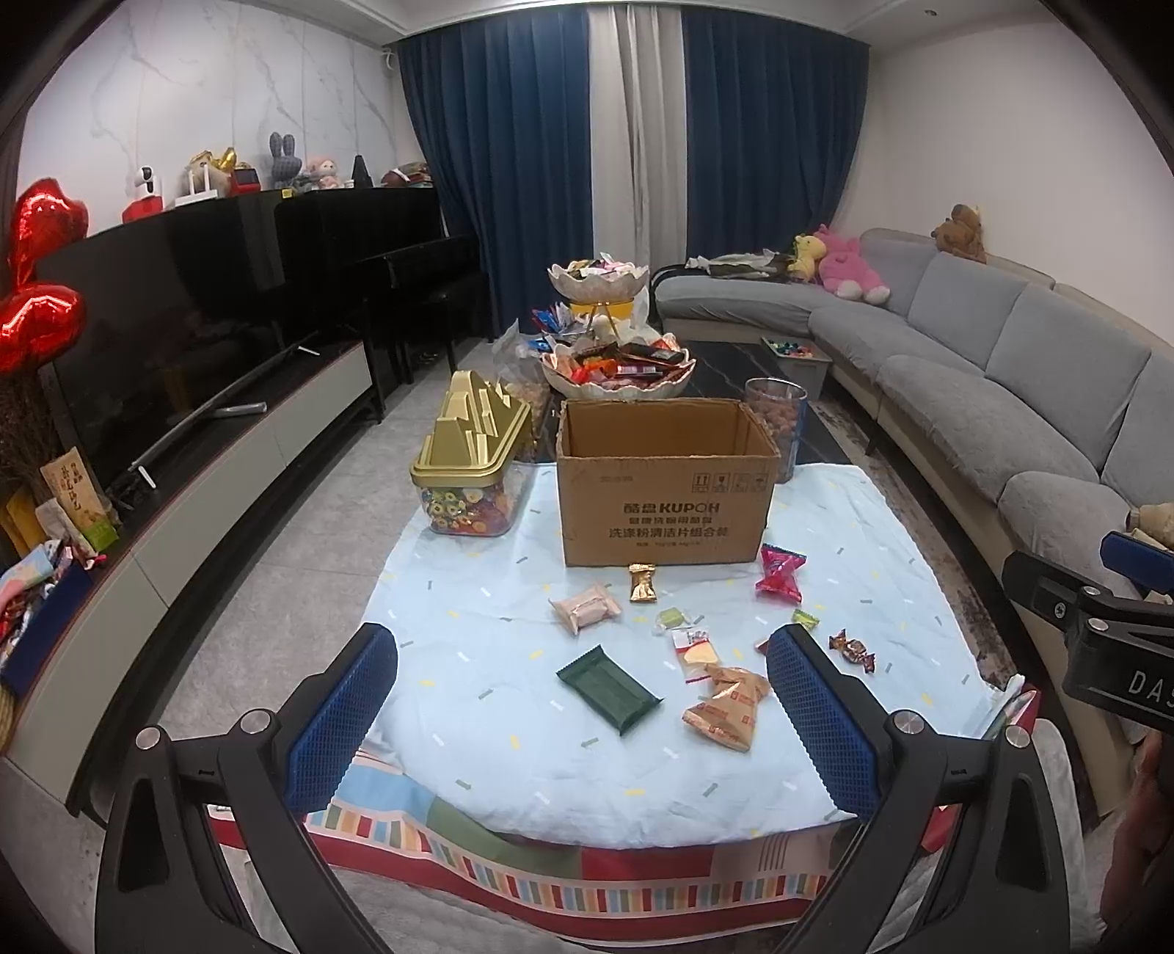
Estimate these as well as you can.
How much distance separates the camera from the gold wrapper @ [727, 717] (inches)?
13.4 inches
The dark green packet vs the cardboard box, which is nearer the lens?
the dark green packet
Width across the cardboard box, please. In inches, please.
9.0 inches
